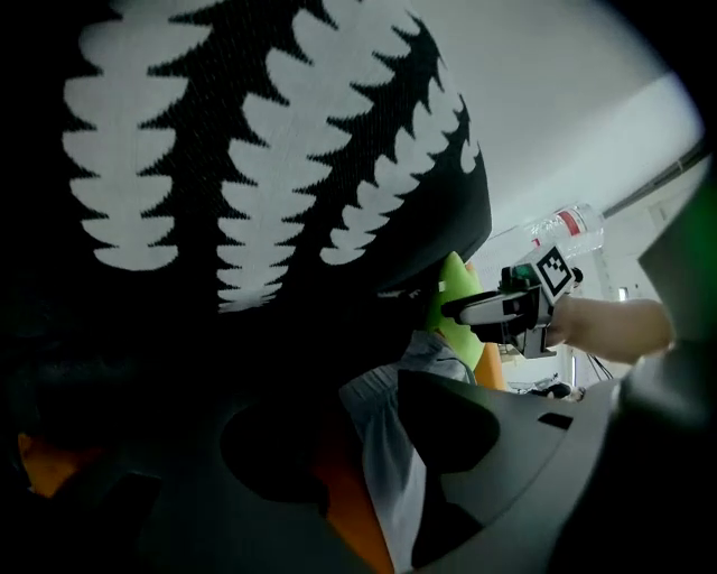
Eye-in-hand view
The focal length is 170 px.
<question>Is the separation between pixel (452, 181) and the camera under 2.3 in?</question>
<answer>no</answer>
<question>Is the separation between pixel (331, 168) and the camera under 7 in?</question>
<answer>yes</answer>
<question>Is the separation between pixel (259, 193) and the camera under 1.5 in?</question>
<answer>no</answer>
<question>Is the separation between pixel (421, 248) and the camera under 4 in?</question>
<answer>no</answer>
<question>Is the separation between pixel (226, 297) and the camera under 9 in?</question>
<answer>yes</answer>
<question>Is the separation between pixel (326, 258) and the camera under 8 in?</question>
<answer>yes</answer>
